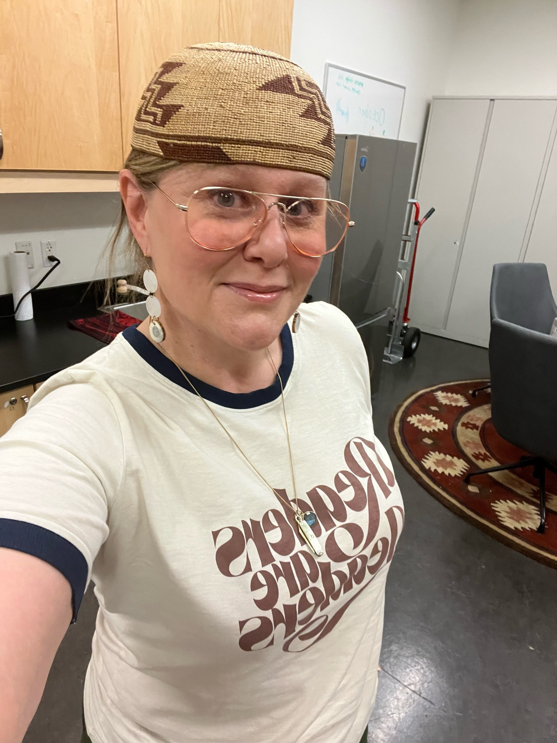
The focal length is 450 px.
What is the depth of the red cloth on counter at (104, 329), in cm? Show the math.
Edge pixels: (67, 323), (142, 320)
True size ≈ 31.9 cm
Size in the image = √((142 - 67)² + (323 - 320)²) = 75 px
Depth = focal length × true size / size in the image = 450 × 31.9 / 75 = 191.4 cm
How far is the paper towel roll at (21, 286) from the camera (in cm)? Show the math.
Edge pixels: (17, 252), (24, 320)
True size ≈ 29.0 cm
Size in the image = √((24 - 17)² + (320 - 252)²) = 68 px
Depth = focal length × true size / size in the image = 450 × 29.0 / 68 = 191.9 cm
